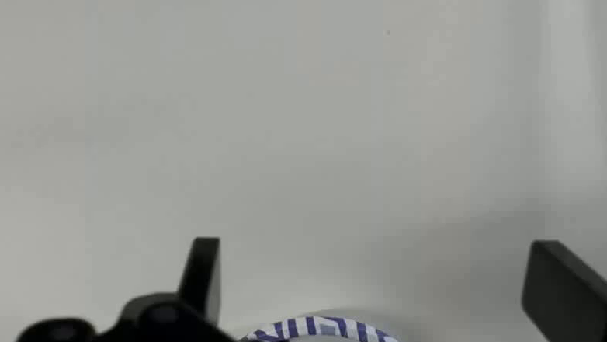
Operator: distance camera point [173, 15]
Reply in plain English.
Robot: Relative to the camera, point [173, 15] sits at a depth of 12.0 inches.
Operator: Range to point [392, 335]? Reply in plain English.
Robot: Point [392, 335] is at a depth of 15.4 inches.
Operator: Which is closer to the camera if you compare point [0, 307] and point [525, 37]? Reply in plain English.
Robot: Comparing point [0, 307] and point [525, 37], the smaller distance from the camera belongs to point [525, 37].
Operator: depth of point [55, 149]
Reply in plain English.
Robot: Along the camera's viewing axis, point [55, 149] is 13.0 inches out.
